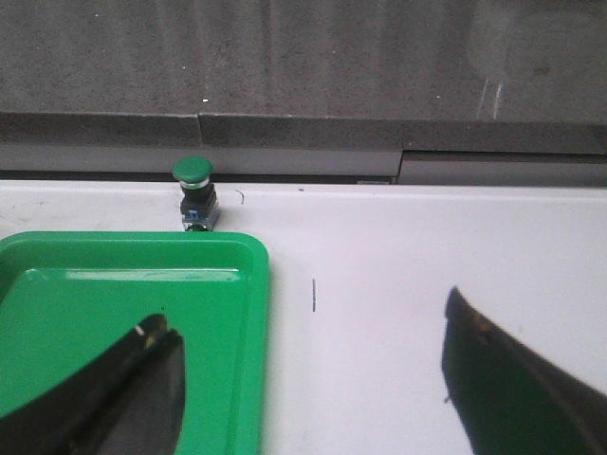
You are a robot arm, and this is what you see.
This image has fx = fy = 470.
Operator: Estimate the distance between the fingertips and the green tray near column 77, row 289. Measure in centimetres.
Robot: I estimate 38.6 centimeters.
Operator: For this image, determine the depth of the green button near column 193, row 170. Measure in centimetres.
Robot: About 45.8 centimeters.
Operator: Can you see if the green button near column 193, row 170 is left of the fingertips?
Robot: yep
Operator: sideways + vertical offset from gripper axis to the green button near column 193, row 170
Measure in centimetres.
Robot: It's 11.1 centimeters to the left and 4.7 centimeters down.
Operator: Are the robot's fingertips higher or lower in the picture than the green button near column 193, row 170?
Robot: The robot's fingertips are lower in the picture.
